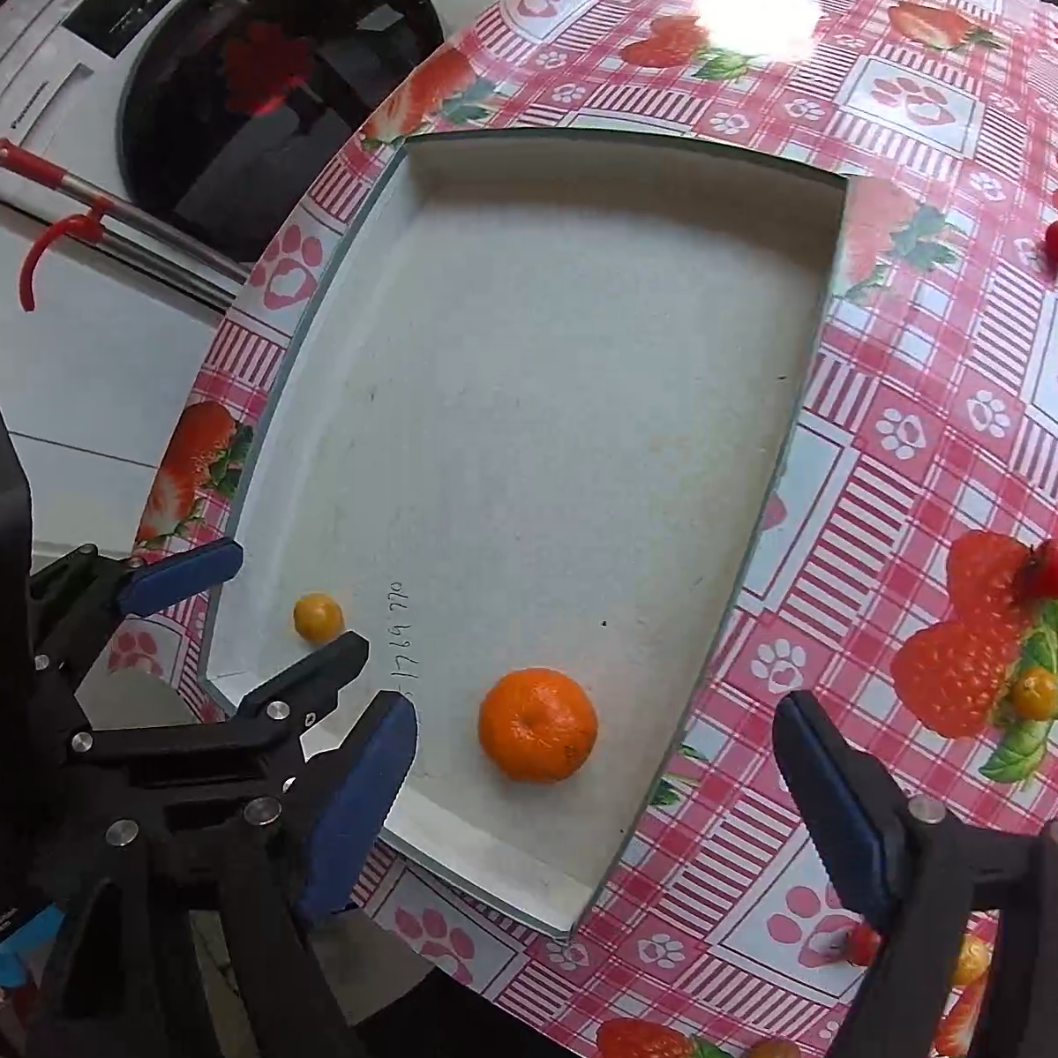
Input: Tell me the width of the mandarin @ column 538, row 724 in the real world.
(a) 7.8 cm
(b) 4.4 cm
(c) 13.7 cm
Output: (b)
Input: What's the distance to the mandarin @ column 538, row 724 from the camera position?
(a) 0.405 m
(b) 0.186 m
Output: (b)
